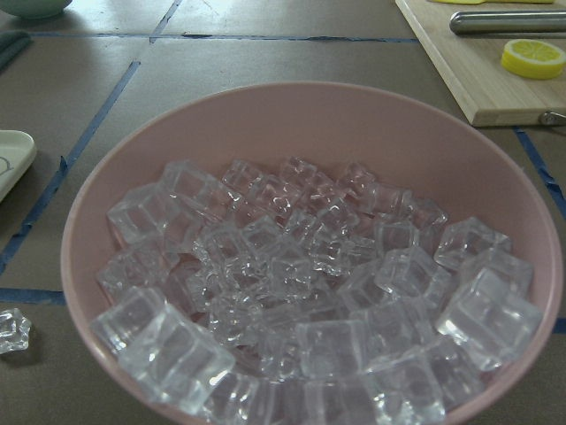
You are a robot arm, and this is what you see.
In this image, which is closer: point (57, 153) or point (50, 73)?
point (57, 153)
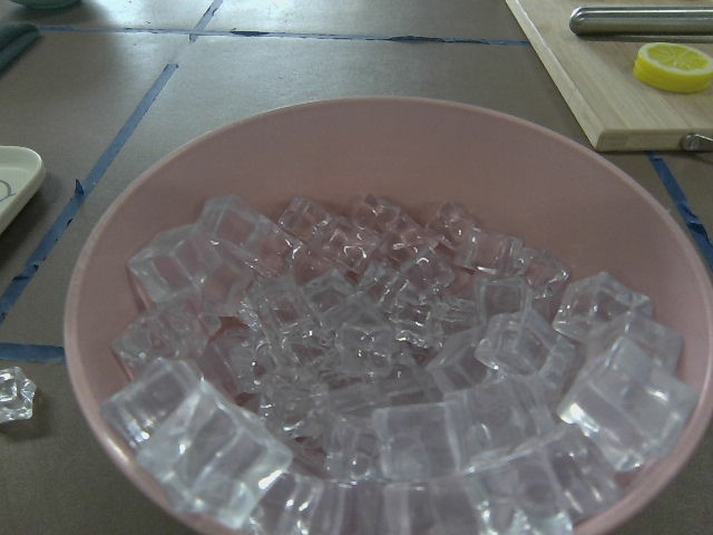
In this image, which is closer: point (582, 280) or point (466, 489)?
point (466, 489)
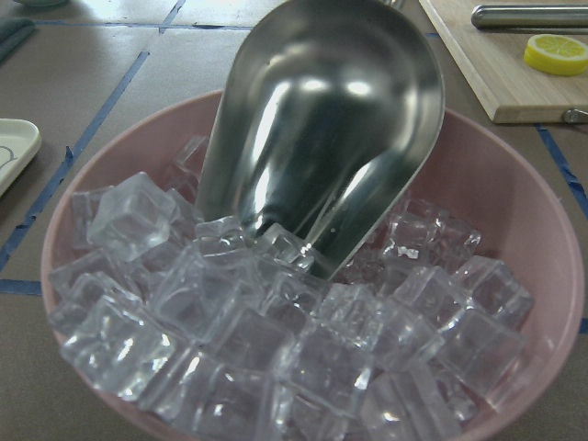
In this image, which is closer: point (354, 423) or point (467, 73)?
point (354, 423)
